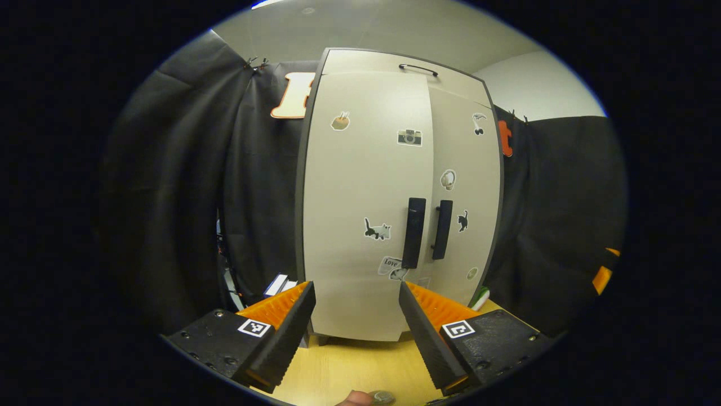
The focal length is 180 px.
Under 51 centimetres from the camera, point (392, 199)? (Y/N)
Y
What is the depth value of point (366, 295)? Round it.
32 centimetres
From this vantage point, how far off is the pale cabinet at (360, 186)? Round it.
30 centimetres
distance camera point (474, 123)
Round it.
35 centimetres
